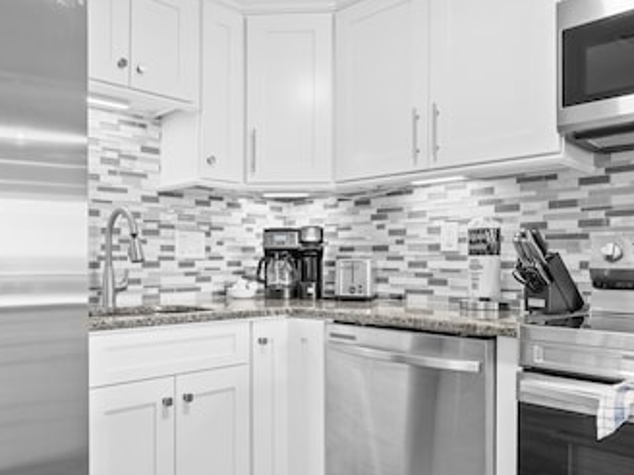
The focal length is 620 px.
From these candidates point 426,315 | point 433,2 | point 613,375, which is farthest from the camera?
point 433,2

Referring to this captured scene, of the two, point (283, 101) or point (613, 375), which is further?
point (283, 101)

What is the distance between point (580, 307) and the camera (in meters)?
2.11

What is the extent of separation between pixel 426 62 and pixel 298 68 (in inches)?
24.2

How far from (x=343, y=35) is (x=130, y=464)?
2.02 meters

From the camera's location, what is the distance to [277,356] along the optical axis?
2475 millimetres

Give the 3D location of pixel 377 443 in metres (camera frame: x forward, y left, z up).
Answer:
(2.19, -0.21, -0.73)

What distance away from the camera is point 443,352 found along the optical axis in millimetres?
2007

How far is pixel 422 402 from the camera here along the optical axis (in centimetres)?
207

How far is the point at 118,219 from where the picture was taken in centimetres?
262

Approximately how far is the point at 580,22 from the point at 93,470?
2.10m

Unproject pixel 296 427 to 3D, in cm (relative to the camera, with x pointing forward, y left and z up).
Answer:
(248, 9, -77)

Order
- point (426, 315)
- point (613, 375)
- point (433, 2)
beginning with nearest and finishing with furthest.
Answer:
point (613, 375) < point (426, 315) < point (433, 2)

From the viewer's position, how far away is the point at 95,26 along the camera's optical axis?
2.27m

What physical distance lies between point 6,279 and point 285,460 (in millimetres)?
1493

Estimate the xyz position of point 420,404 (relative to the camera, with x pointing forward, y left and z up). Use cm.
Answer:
(207, -33, -55)

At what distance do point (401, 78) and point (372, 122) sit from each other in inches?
8.4

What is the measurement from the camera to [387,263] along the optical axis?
10.1ft

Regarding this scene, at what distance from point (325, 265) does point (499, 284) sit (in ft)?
3.13

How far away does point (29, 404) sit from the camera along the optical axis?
1.43 m

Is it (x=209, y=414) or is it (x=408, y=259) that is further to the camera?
(x=408, y=259)

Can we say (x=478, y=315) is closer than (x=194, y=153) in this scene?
Yes

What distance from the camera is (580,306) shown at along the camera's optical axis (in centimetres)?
211
